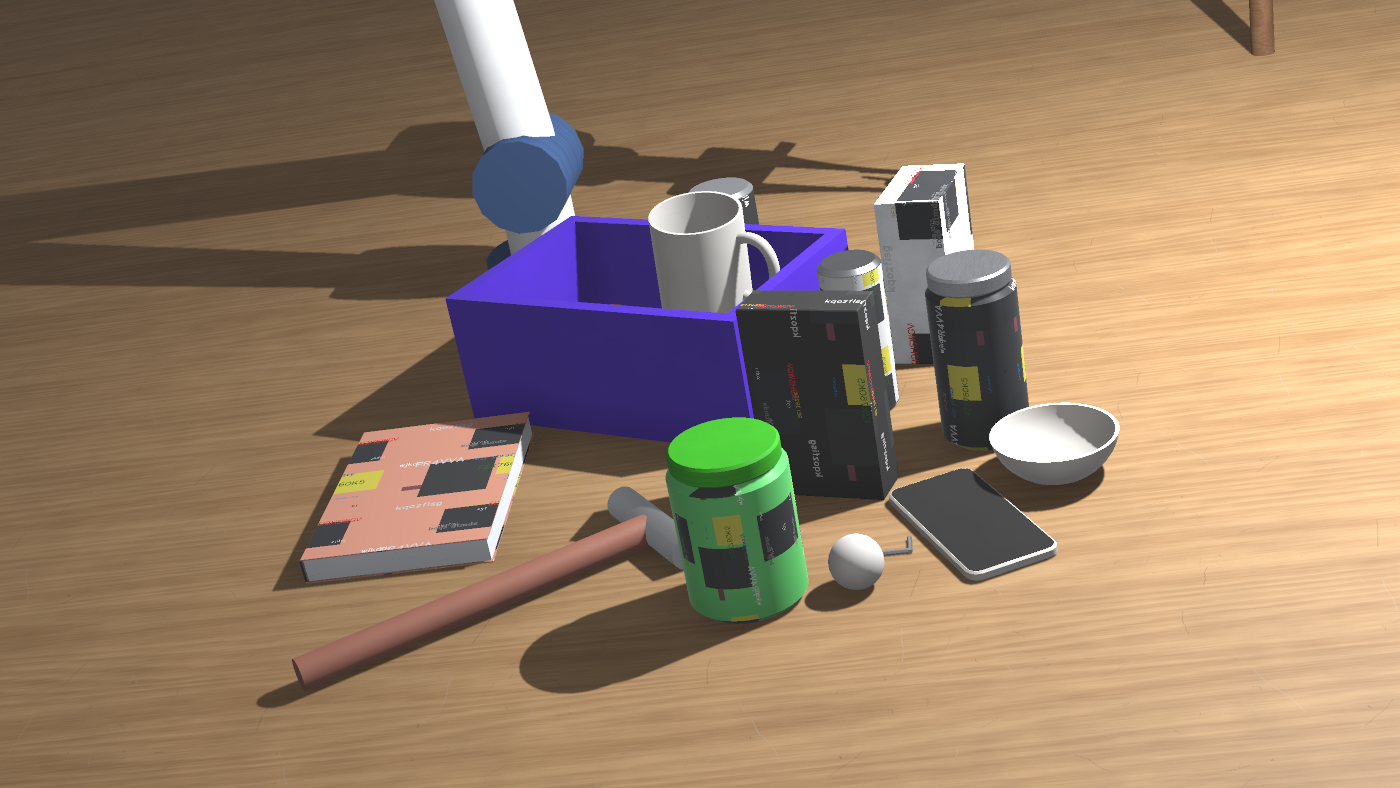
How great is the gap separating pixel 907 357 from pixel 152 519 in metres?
0.68

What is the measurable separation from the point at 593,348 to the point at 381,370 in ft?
1.12

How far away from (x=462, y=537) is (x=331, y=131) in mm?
1394

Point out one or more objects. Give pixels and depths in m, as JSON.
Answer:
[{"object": "ball", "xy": [856, 561], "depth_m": 1.298}, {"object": "hammer", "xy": [498, 590], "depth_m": 1.366}]

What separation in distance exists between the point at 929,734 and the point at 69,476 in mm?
945

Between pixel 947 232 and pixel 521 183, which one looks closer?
pixel 947 232

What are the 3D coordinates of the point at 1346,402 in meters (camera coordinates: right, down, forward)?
(0.505, 0.007, 1.450)

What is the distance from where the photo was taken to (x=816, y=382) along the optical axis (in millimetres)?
1408

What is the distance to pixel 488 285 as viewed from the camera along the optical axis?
1679 mm

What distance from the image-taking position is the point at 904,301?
1622mm

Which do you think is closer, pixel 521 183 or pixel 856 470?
pixel 856 470

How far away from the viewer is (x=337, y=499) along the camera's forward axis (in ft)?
5.07

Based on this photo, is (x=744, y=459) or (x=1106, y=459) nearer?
(x=744, y=459)

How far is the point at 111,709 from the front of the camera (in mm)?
1345

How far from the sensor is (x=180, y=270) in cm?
223.7

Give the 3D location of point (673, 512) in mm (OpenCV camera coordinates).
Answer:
(-19, 83, 1296)

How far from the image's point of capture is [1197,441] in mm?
1434

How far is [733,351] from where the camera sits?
4.942ft
